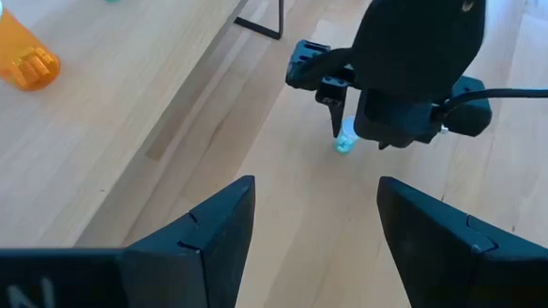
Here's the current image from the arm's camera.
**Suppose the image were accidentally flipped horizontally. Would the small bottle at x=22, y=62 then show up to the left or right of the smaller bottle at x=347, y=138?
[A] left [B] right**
B

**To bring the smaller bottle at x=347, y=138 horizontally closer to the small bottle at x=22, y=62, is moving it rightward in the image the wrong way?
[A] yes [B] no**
A

